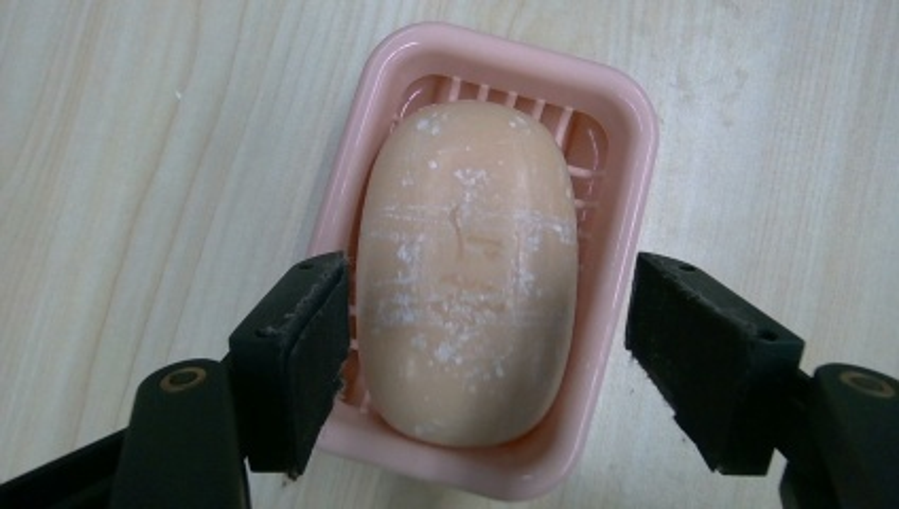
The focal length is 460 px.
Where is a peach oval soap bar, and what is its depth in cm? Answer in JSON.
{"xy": [467, 264], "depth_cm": 11.2}
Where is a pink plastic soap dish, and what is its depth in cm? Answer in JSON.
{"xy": [437, 62], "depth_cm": 13.6}
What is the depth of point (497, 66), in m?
0.133
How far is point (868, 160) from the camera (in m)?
0.158
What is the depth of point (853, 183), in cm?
15.8
